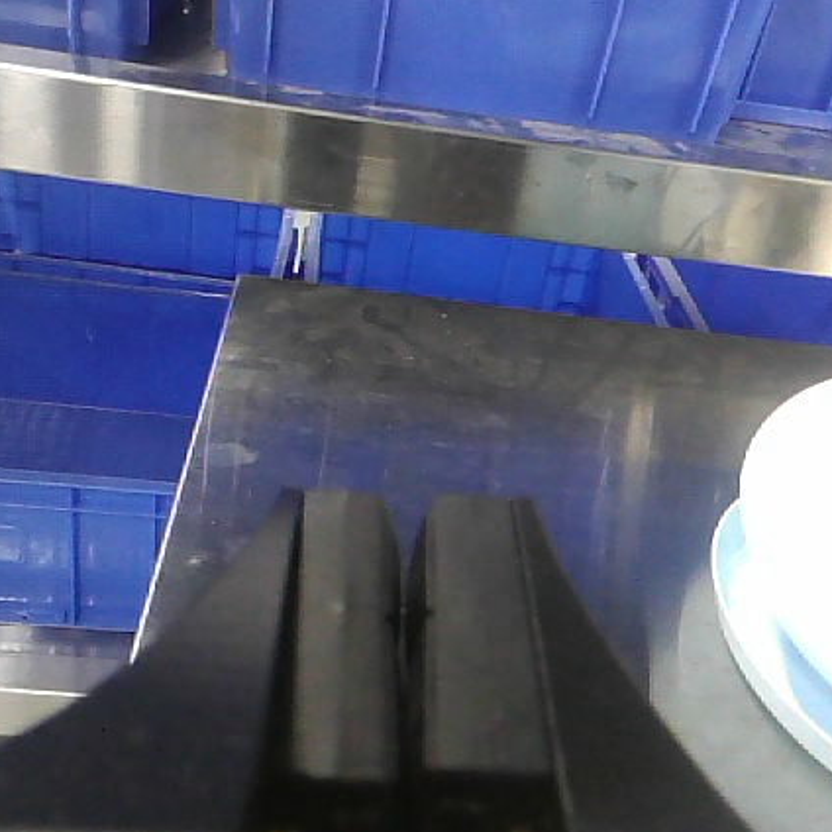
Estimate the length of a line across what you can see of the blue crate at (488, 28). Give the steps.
True size ~ 31.8 cm
Edges: (218, 28), (760, 28)
Apparent size = 760 - 218 = 542 px
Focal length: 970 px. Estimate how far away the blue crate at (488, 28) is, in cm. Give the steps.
Depth = focal length * true size / apparent size = 970 * 31.8 / 542 = 56.9 cm
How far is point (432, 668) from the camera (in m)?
0.084
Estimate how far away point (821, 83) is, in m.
0.683
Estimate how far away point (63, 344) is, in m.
1.063
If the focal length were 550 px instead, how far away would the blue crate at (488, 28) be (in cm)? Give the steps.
Depth = focal length * true size / apparent size = 550 * 31.8 / 542 = 32.3 cm
